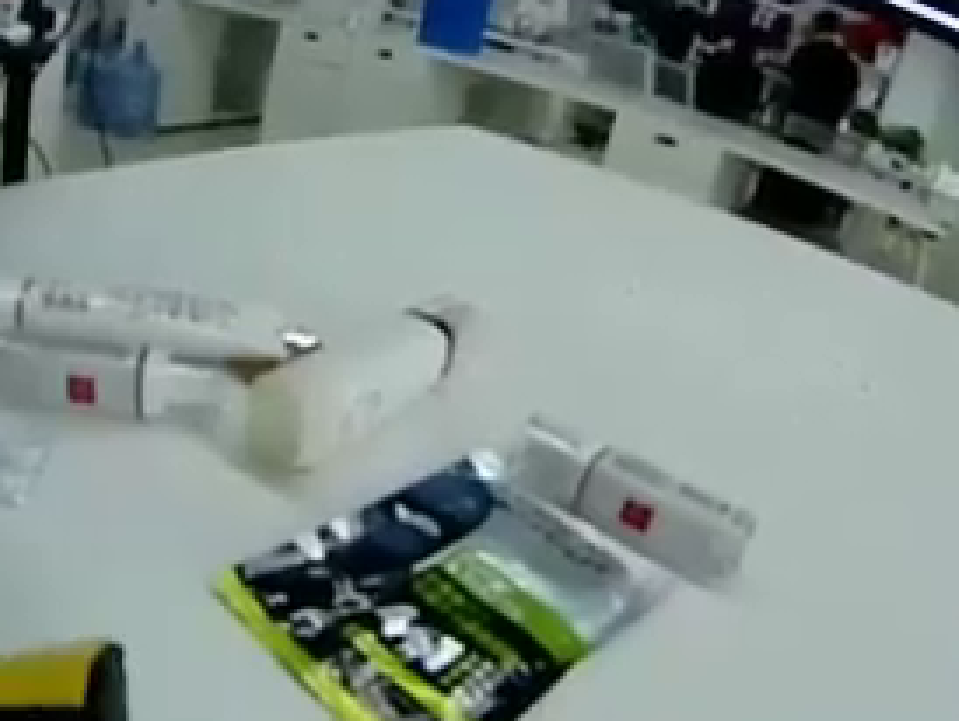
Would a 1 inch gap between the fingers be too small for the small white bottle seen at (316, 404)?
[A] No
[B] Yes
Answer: [B] Yes
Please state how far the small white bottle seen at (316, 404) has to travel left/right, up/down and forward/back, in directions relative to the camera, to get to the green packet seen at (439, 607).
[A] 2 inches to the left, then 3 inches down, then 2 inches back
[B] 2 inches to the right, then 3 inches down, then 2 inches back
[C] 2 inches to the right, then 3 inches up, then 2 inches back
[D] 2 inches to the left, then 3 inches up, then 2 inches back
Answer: [B] 2 inches to the right, then 3 inches down, then 2 inches back
